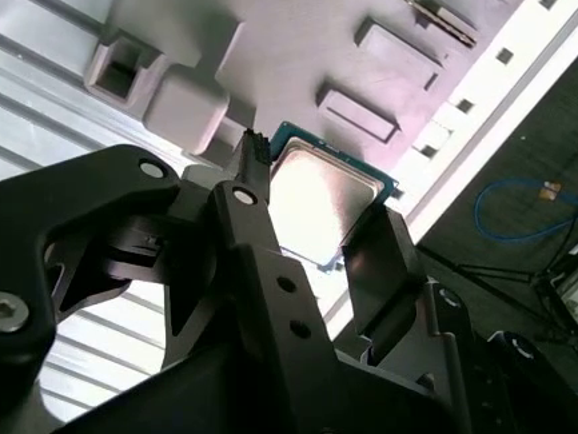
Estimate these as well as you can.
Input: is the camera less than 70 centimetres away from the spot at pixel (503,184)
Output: Nope
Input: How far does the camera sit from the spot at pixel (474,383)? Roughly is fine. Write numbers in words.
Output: Nine centimetres
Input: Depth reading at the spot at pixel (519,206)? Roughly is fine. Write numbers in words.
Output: One hundred thirty-nine centimetres
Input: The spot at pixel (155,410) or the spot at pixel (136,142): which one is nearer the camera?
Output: The spot at pixel (155,410)
